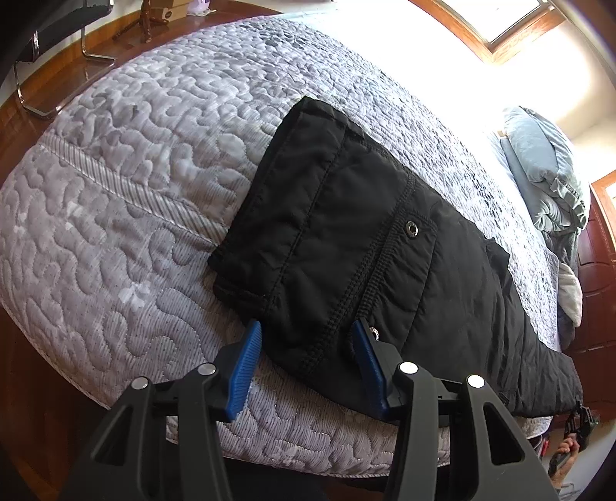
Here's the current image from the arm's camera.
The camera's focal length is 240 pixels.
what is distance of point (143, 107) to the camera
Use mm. 139
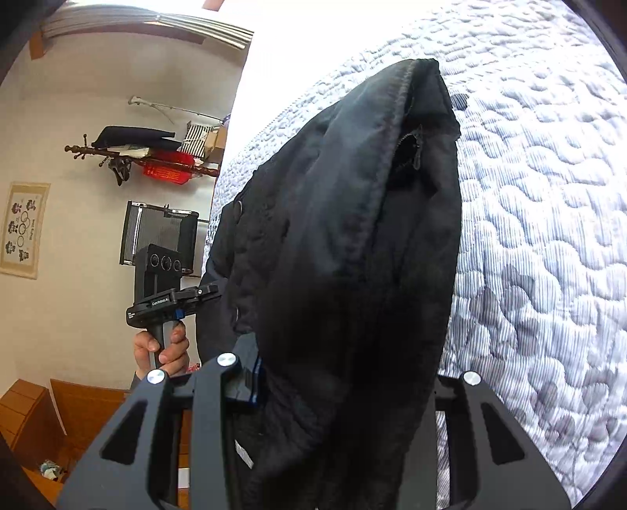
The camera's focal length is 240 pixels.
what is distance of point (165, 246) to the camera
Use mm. 1600
